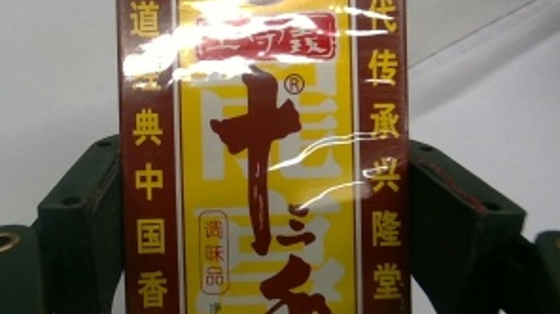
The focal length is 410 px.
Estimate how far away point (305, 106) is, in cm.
7.5
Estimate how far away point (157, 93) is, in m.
0.07
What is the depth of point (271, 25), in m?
0.07
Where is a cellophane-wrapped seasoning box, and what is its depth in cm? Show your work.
Position in the image: (262, 2)
Opposite edges: (121, 142), (407, 137)
Apparent size = √((407 − 121)² + (142 − 137)²) = 286 px
Actual size ≈ 5.2 cm
Distance from the camera = focal length × actual size / apparent size = 410 × 5.2 / 286 = 7.5 cm
